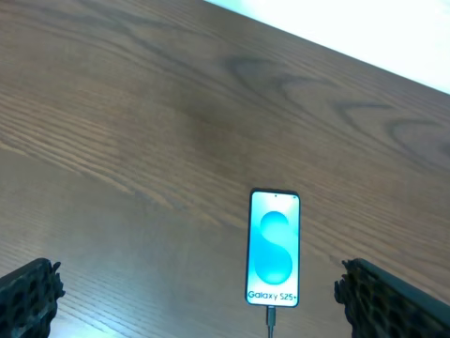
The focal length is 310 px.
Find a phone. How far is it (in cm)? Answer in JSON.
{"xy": [275, 205], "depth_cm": 44.7}
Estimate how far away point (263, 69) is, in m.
0.503
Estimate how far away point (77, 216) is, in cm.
42.2
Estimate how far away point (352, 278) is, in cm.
8.7
